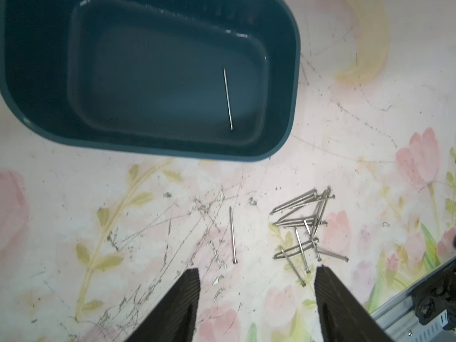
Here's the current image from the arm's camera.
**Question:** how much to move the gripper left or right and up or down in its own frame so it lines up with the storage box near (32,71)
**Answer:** The sideways and vertical offset from the gripper's axis to the storage box near (32,71) is 18.7 cm to the left and 8.0 cm up.

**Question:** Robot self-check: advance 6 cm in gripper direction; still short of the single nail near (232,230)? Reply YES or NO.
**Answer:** YES.

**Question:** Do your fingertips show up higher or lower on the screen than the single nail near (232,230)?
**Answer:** In the image, the fingertips appear lower than the single nail near (232,230).

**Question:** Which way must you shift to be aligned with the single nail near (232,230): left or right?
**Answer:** With respect to the fingers, the single nail near (232,230) is located on the left.

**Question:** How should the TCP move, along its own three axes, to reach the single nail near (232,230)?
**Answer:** In the end effector's own frame, reaching the single nail near (232,230) takes a move of 3.4 cm to the left, 10.6 cm down and 14.4 cm forward.

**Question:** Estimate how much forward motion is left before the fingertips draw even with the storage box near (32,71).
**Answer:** Measured along the approach axis, the fingertips are short of the storage box near (32,71) by 11.9 cm.

